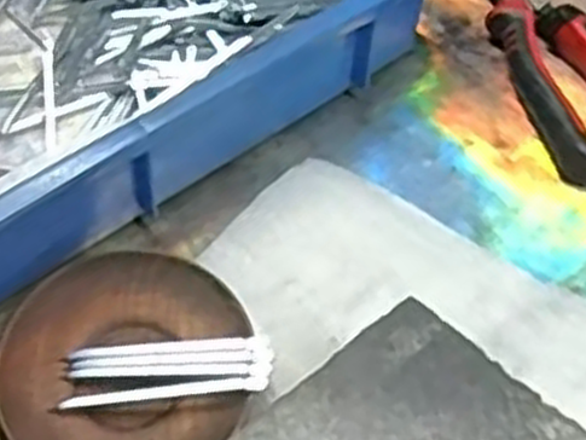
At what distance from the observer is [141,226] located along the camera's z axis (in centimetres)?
49.1

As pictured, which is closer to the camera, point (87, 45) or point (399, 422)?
point (399, 422)

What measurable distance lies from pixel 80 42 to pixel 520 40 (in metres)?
0.255

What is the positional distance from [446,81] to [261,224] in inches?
6.01

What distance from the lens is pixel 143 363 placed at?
0.428m

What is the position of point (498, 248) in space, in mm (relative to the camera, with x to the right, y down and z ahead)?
(98, 12, 490)

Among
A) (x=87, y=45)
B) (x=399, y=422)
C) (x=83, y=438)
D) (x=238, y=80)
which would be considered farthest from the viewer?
(x=87, y=45)

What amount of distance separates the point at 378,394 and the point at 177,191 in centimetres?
17.7

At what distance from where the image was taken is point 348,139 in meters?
0.530

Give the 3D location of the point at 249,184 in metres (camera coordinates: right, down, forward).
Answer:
(-0.023, -0.019, 0.507)

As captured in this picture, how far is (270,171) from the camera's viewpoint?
1.684 feet

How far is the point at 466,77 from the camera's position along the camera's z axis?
567 millimetres

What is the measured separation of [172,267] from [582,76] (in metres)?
0.268

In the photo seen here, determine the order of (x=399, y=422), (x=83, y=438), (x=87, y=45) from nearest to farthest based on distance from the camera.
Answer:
(x=399, y=422) → (x=83, y=438) → (x=87, y=45)

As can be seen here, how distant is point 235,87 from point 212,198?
0.235 ft

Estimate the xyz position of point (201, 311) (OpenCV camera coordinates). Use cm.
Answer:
(-4.4, 4.2, 45.0)

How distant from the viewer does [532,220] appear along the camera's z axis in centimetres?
50.2

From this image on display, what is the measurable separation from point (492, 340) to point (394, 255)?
2.31 inches

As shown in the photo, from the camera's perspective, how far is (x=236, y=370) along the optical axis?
1.381 ft

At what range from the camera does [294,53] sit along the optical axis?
0.471m

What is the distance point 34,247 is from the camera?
448 mm

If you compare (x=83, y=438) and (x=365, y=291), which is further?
(x=365, y=291)

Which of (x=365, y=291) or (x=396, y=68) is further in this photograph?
(x=396, y=68)
